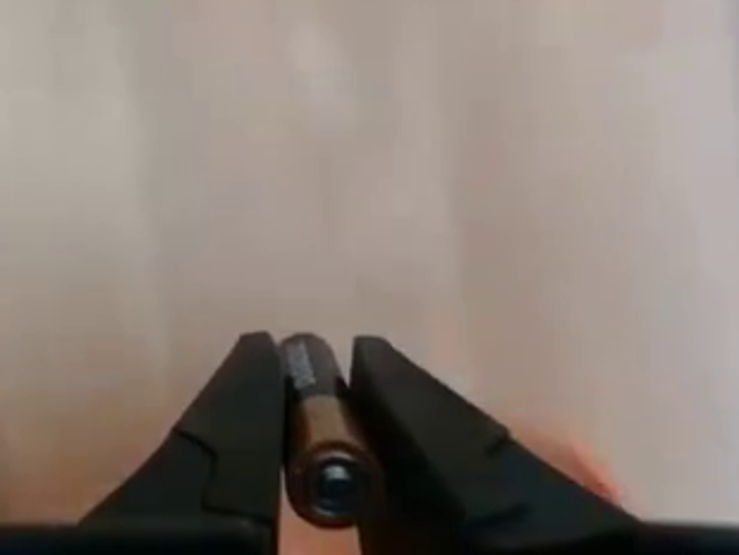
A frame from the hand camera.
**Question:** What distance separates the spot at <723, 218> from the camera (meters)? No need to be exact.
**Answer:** 0.27 metres

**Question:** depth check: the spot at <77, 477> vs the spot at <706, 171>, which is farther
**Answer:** The spot at <706, 171>

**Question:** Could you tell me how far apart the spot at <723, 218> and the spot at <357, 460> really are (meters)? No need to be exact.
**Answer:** 0.23 metres

